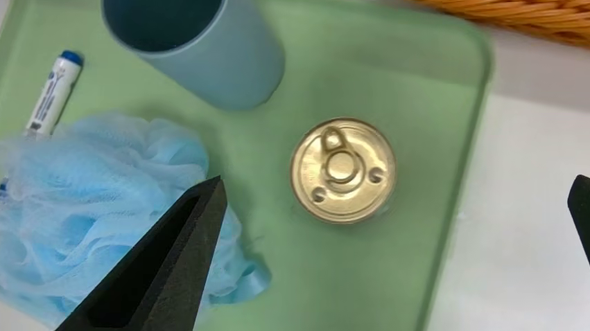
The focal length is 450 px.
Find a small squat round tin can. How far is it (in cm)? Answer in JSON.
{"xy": [342, 159], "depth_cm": 27.6}
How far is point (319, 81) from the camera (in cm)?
32.3
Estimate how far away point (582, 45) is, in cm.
29.4
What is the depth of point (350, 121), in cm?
27.7
